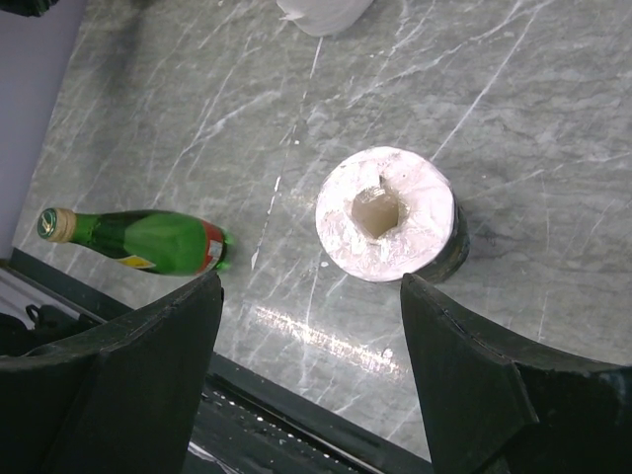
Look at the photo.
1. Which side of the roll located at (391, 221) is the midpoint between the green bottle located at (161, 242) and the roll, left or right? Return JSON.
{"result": "left"}
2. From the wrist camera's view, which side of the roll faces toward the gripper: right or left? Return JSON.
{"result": "left"}
